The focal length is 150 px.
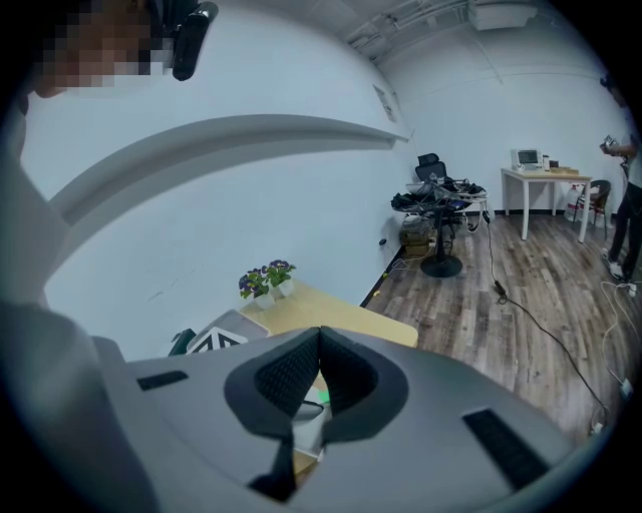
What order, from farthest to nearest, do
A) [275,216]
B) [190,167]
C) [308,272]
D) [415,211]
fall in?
1. [415,211]
2. [308,272]
3. [275,216]
4. [190,167]

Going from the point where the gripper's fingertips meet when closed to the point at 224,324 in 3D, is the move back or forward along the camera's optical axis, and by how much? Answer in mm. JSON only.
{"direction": "forward", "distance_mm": 282}

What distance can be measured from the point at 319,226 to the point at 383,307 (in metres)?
0.881

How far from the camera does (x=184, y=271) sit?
0.470 meters

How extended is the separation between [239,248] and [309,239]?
15.25 inches

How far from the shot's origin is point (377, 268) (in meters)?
1.412

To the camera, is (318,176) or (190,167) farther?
(318,176)

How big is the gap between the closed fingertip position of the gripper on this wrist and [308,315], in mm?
369

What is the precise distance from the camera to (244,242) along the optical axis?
0.631 meters

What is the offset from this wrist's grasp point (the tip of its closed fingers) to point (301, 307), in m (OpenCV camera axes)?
(-0.060, 0.131, 0.388)

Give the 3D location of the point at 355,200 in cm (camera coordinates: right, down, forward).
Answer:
(27.0, -41.0, 114.5)

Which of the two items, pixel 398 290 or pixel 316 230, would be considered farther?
pixel 398 290

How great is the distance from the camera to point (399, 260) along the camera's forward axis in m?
1.674

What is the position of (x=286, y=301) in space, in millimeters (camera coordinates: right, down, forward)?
(-133, 183, 553)

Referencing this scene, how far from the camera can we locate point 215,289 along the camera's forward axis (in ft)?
1.812

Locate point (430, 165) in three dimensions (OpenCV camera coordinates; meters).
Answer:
(1.559, -1.242, 1.708)

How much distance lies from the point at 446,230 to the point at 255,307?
94.51 inches

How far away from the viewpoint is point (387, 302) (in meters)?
1.234

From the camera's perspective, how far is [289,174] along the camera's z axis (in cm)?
76.0

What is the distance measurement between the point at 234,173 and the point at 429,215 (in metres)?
2.261

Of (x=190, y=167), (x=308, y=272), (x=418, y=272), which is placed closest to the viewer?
(x=190, y=167)

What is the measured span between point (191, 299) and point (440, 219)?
1722 millimetres

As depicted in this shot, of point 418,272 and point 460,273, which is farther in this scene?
point 418,272

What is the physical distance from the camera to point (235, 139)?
555 mm

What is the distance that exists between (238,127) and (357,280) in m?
1.227

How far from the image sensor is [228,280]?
59.0 centimetres

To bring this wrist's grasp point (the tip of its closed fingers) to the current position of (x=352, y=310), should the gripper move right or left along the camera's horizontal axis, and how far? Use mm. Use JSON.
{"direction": "right", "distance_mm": 94}
